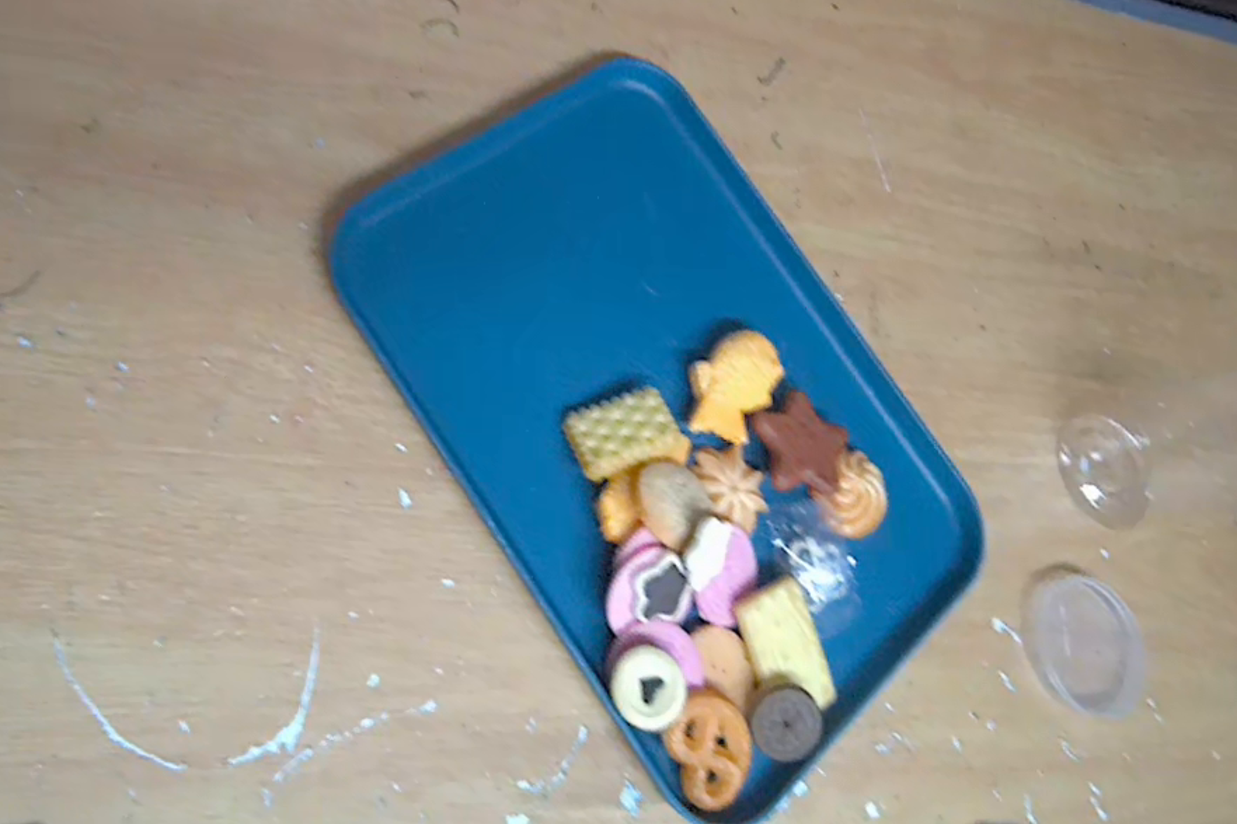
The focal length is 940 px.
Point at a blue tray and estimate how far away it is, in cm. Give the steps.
Location: (546, 269)
Endpoints: (462, 142), (862, 707)
Size in the image = √((862 - 462)² + (707 - 142)²) = 692 px
Physical size ≈ 31.2 cm
Distance = focal length · physical size / size in the image = 940 · 31.2 / 692 = 42.4 cm
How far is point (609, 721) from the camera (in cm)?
40.4
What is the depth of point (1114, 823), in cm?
46.4
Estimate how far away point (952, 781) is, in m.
0.45
